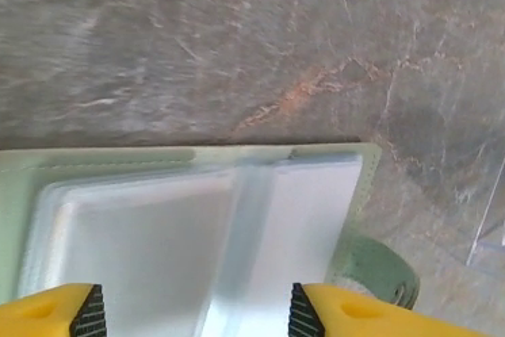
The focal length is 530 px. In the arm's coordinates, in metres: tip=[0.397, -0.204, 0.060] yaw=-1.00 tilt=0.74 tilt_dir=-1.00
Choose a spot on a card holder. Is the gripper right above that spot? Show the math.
Card holder: at (172, 236)
Where the gripper would land: (68, 202)
Offset right in the image ≈ 0.027 m
Offset up in the image ≈ -0.023 m
Image right, in the arm's axes = (cos(yaw), sin(yaw)) = (cos(-1.00), sin(-1.00)) = (0.540, -0.841)
Image up, in the arm's axes = (-sin(yaw), cos(yaw)) = (0.841, 0.540)
Move = offset right * image right + offset up * image up = 0.027 * (0.540, -0.841) + (-0.023) * (0.841, 0.540) = (-0.005, -0.035) m
New position = tip + move = (0.397, -0.204) + (-0.005, -0.035) = (0.392, -0.239) m
Length of the move = sqrt((-0.005)^2 + (-0.035)^2) = 0.035 m
Lined up (within 0.02 m)? 0.035 >= 0.02, so no
